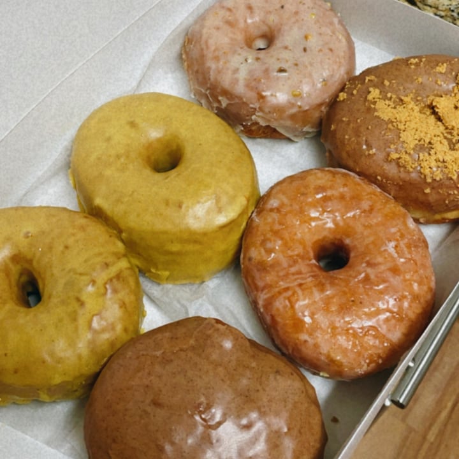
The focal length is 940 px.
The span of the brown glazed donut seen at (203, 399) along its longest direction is 9.4 centimeters.
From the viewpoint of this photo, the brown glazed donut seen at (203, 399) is 38.4 centimeters away.
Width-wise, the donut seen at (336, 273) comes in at 9.7 centimeters.
